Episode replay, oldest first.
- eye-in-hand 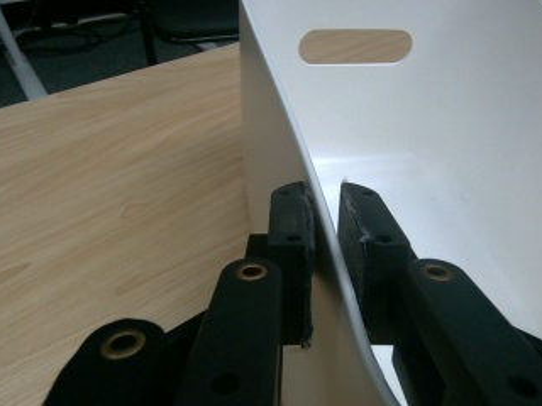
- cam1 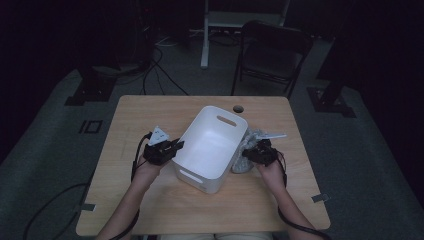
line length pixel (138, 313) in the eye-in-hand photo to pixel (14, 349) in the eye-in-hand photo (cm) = 6.5
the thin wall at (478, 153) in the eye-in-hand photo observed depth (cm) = 27.3
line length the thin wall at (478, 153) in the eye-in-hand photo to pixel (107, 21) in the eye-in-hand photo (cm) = 210.1
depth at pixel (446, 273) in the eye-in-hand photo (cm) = 6.9
